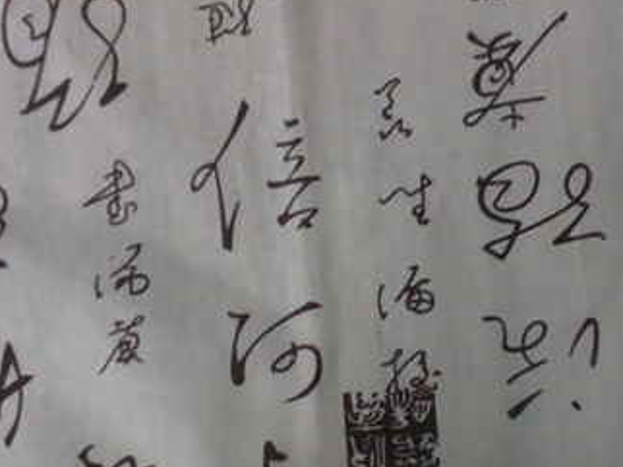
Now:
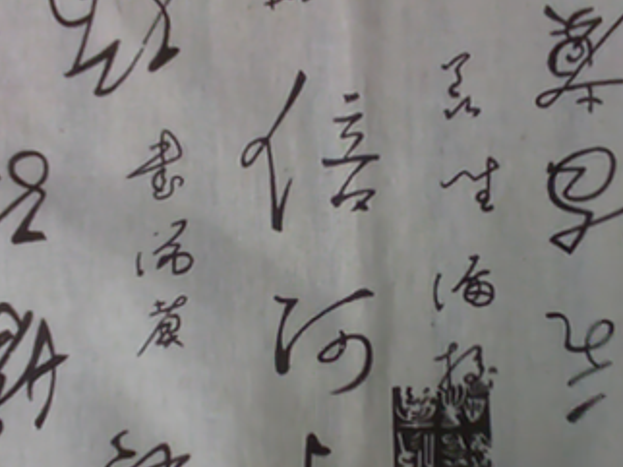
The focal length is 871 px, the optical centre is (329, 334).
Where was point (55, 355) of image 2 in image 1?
[21, 376]
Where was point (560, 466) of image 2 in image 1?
[503, 460]
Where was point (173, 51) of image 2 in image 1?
[121, 86]
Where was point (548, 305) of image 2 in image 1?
[485, 309]
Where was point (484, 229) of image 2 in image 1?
[421, 241]
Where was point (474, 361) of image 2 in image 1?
[419, 365]
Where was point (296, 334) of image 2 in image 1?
[250, 347]
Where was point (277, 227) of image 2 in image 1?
[228, 247]
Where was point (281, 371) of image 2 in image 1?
[237, 382]
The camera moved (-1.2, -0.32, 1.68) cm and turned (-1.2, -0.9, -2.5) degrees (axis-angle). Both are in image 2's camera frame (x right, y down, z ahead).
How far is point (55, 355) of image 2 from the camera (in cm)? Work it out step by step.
In image 1: (21, 376)
Lens distortion: small
Without the rotation = (21, 376) rotated by (1.2, 0.9, 2.5) degrees = (35, 344)
Shift in x = 35 - 55 = -20 px
Pixels from centre = 35 - 329 = -294 px
Depth = (focal length * move right - pixels from centre * move ahead) / shift = (871 * (-1.2) - (-294) * 1.68) / (-20) = (-1045.2 - (-493.92)) / (-20) = -551.28 / (-20) = 27.6 cm
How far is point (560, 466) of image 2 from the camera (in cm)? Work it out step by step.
In image 1: (503, 460)
Lens distortion: small
Without the rotation = (503, 460) rotated by (1.2, 0.9, 2.5) degrees = (511, 450)
Shift in x = 511 - 560 = -49 px
Pixels from centre = 511 - 329 = 182 px
Depth = (focal length * move right - pixels from centre * move ahead) / shift = (871 * (-1.2) - 182 * 1.68) / (-49) = (-1045.2 - 305.76) / (-49) = -1350.96 / (-49) = 27.6 cm
